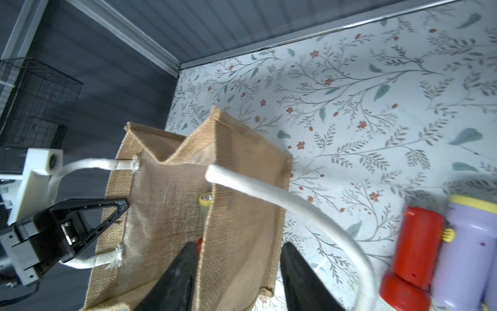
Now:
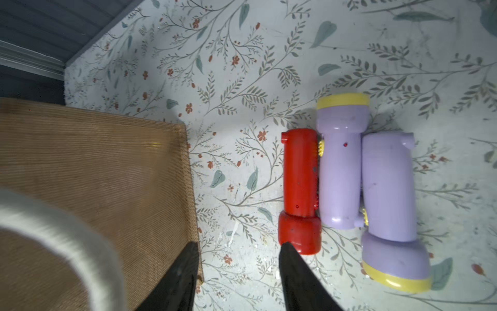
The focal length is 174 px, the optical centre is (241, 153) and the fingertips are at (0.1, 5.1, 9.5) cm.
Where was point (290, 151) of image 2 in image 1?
[414, 225]
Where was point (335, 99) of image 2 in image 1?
[477, 202]
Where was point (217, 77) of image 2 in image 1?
[339, 131]
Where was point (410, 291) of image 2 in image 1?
out of view
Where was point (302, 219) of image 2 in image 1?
[417, 289]
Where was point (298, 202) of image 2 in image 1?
[415, 272]
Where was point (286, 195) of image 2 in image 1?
[398, 260]
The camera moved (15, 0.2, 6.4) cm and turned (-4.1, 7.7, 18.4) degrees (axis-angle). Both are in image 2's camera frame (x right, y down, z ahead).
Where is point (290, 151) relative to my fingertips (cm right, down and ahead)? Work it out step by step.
Same point in image 1: (414, 225)
Lens distortion: small
Corrected for the turn = (414, 225) rotated by (4.1, -7.7, -18.4) degrees = (381, 157)
Parallax in x = 381 − 290 = 91 px
Pixels from centre = 381 − 241 = 140 px
Depth = (focal length × move right − pixels from centre × move ahead) / parallax = (174 × 15 − 140 × 6.4) / 91 = (2610 − 896) / 91 = 1714 / 91 = 18.8 cm
Right of the camera = (x − centre x) × depth / focal length = (290 − 241) × 18.8 / 174 = 5.3 cm
Down from the camera = (y − centre y) × depth / focal length = (151 − 153) × 18.8 / 174 = -0.2 cm
Offset = (right, down, depth) − fingertips = (5.3, -0.2, 18.8) − (0.1, 5.1, 9.5) = (5.2, -5.3, 9.3) cm
If I closed now, would that point be between the fingertips? no
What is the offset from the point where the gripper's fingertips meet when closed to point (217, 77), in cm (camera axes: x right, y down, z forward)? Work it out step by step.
Same point in image 1: (339, 131)
Lens distortion: small
Corrected for the turn = (339, 131) rotated by (4.1, -7.7, -18.4) degrees = (299, 95)
Parallax in x = 299 − 217 = 82 px
Pixels from centre = 299 − 241 = 58 px
Depth = (focal length × move right − pixels from centre × move ahead) / parallax = (174 × 15 − 58 × 6.4) / 82 = (2610 − 371.2) / 82 = 2238.8 / 82 = 27.3 cm
Right of the camera ≈ -3.8 cm
Down from the camera ≈ -11.1 cm
Offset = (right, down, depth) − fingertips = (-3.8, -11.1, 27.3) − (0.1, 5.1, 9.5) = (-3.9, -16.2, 17.8) cm
If I closed now, would that point be between the fingertips? no
